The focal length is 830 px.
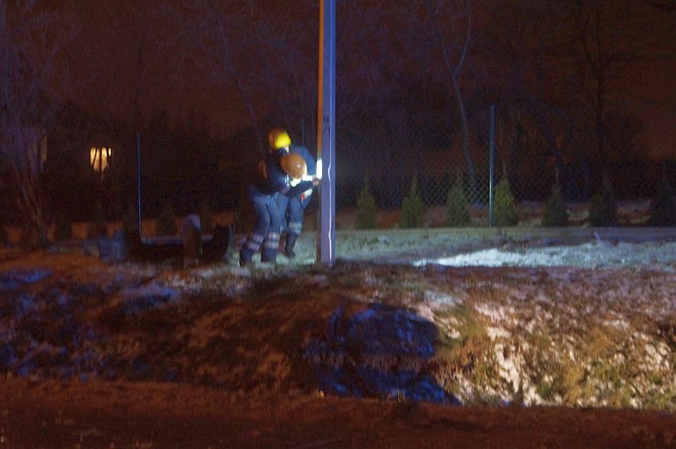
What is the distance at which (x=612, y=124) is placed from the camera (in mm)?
26703

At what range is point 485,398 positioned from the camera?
6.53m

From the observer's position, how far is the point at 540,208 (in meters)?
17.7

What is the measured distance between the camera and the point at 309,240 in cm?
1374

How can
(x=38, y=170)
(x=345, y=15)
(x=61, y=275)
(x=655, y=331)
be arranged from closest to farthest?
1. (x=655, y=331)
2. (x=61, y=275)
3. (x=38, y=170)
4. (x=345, y=15)

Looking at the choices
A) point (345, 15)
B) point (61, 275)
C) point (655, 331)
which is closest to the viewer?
point (655, 331)

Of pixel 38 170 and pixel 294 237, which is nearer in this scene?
pixel 294 237

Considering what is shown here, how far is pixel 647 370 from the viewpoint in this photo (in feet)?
23.0

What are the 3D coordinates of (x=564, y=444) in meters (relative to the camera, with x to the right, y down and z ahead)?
(1.34, 1.31, 4.94)

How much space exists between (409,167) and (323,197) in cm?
750

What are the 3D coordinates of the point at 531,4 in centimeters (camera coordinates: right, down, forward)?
(522, -591, 2244)

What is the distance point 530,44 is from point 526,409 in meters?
19.0

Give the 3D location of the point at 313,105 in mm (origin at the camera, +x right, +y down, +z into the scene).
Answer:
(-559, -2692, 18828)

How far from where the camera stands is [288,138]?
1052cm

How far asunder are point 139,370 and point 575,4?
19682 millimetres

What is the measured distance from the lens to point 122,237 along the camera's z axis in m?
11.6

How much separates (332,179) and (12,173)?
21.6ft

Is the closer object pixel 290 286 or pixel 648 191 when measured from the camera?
pixel 290 286

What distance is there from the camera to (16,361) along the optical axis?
7.48 m

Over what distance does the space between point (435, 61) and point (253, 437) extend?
1676cm

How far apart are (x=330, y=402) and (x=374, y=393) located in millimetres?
522

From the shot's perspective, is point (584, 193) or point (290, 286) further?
point (584, 193)

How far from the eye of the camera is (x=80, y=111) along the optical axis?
62.2 feet
